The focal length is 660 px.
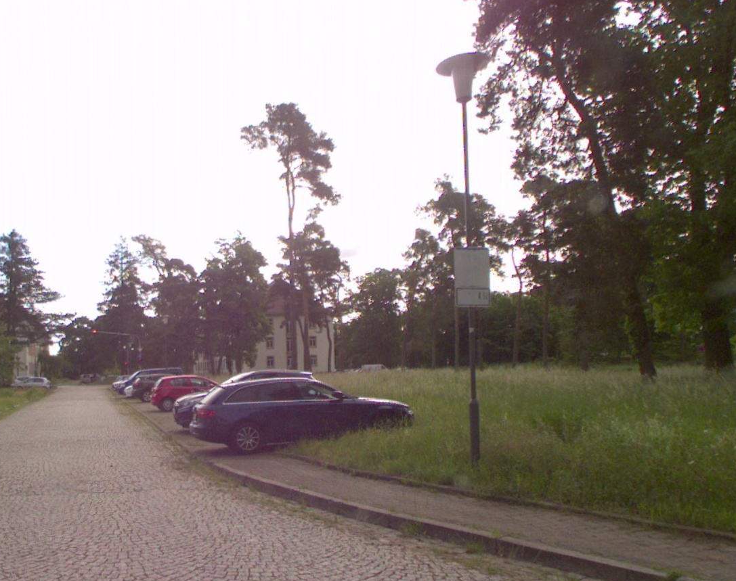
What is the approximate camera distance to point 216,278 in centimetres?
6894

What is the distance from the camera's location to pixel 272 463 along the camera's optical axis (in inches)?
424

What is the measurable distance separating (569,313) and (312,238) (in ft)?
155

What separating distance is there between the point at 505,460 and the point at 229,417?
5758 mm

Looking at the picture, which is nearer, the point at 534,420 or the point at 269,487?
the point at 269,487

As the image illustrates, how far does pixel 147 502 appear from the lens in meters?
7.43

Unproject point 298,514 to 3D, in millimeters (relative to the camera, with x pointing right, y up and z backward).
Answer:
(-814, -2496, -7234)

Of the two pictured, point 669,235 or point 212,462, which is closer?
point 212,462

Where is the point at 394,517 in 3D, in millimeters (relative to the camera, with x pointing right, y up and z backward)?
(230, -2355, -6945)

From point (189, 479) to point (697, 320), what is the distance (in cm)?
3312

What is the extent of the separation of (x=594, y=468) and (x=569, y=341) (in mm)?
25118

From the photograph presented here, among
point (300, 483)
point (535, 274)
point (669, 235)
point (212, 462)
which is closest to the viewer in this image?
point (300, 483)

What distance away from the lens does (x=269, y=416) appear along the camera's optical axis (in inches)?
493

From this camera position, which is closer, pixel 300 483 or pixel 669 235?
pixel 300 483

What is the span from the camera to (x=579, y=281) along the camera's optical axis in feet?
103

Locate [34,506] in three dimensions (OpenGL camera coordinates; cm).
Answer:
(-400, -254, -699)

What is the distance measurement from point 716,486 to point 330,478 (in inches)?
173

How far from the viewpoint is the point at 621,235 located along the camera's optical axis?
32.6 metres

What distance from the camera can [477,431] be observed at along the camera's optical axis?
870 centimetres

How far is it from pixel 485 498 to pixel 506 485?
28 cm

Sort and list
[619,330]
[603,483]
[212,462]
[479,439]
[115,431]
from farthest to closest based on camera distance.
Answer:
[619,330], [115,431], [212,462], [479,439], [603,483]

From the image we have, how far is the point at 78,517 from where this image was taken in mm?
6450

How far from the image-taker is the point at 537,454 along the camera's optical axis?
8381 millimetres
